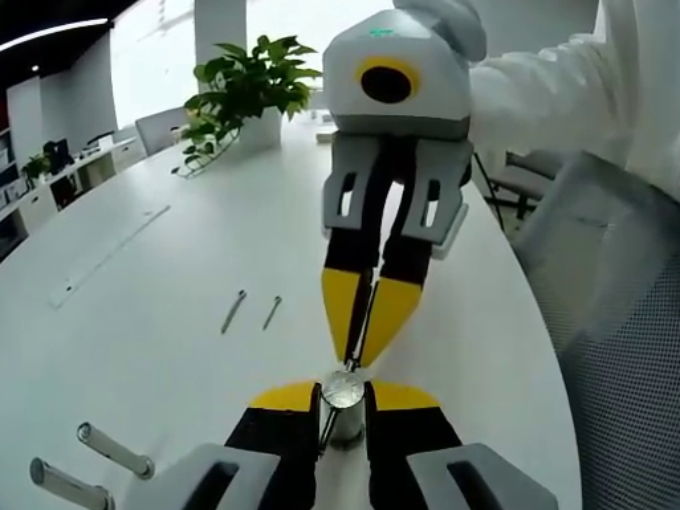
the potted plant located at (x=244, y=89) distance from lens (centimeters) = 65.8
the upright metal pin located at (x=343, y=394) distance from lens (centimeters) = 11.8
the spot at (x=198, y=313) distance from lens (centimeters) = 24.1
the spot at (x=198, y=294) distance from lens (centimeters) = 26.3
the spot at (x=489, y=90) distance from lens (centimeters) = 16.1
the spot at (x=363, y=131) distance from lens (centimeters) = 15.0
